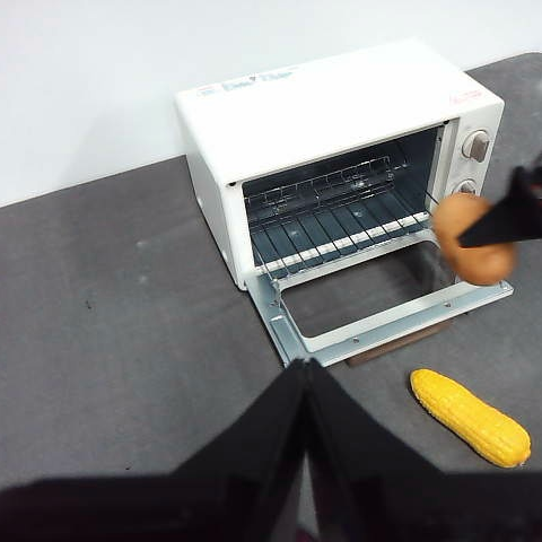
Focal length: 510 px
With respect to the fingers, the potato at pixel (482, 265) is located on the right.
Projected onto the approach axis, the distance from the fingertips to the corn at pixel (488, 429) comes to 0.314 metres.
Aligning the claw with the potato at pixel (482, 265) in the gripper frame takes 0.168 metres to the right and 0.094 metres down.
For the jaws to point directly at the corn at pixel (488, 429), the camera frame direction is down.
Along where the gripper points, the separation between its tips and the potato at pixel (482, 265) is 0.353 metres.
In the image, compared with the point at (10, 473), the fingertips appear higher.
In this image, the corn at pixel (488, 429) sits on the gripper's right.
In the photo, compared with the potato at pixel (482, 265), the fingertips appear lower.
